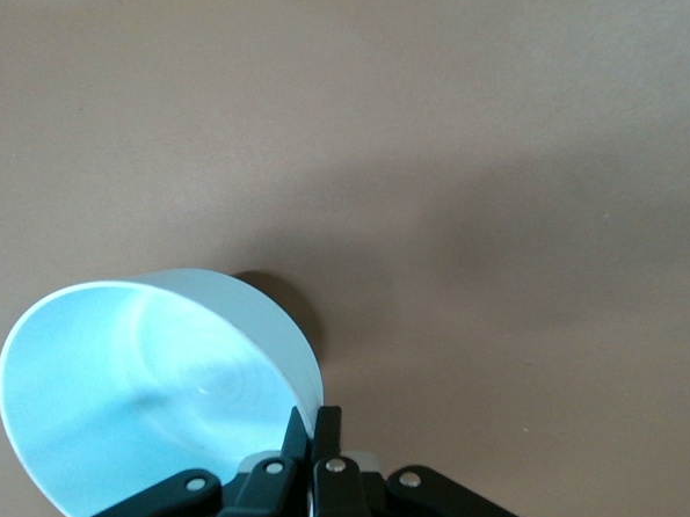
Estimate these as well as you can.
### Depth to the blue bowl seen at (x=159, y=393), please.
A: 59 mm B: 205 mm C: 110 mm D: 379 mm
B

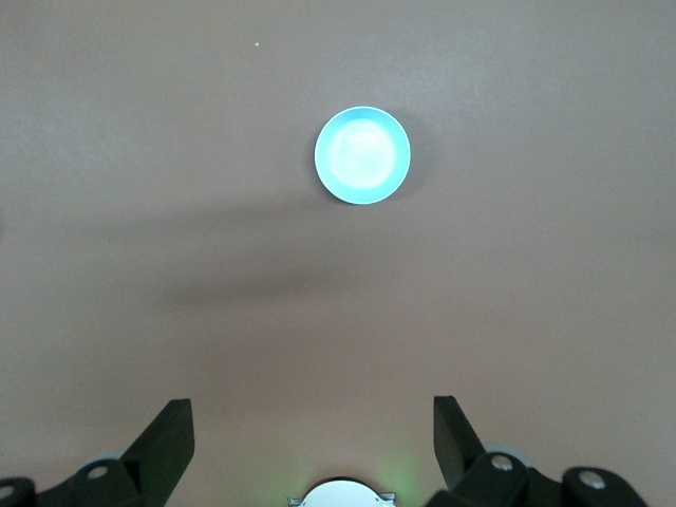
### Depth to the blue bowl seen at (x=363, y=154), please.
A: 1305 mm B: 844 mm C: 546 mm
C

